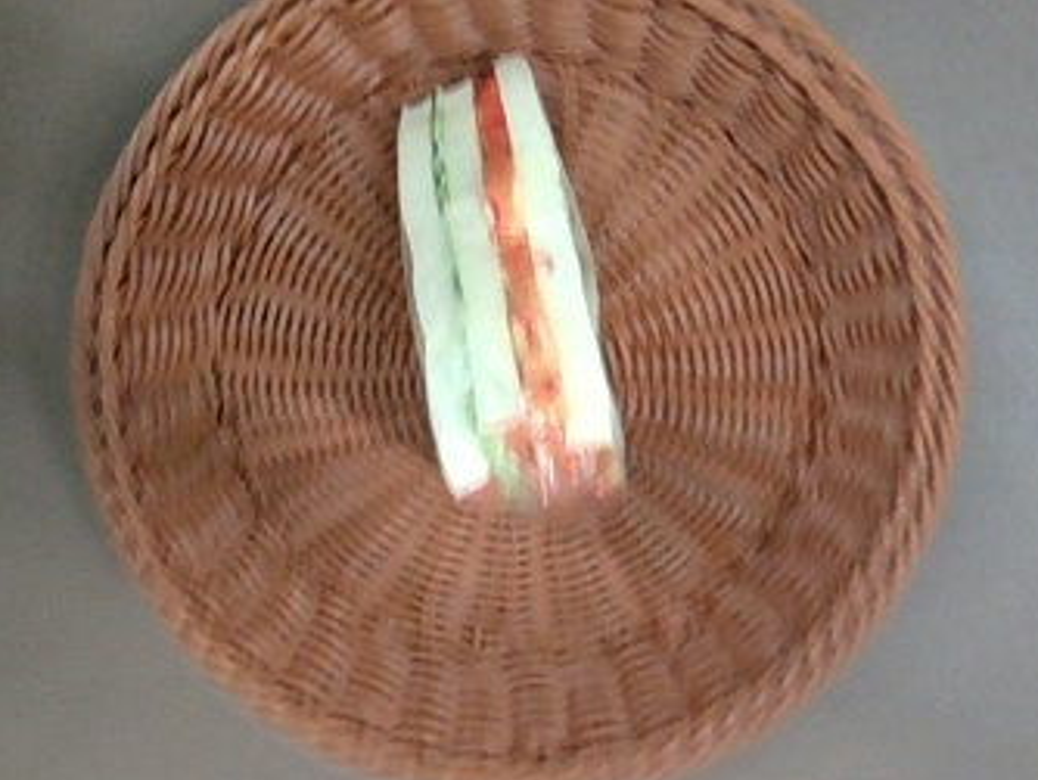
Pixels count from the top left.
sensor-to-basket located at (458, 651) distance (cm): 45.9
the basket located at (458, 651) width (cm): 29.1
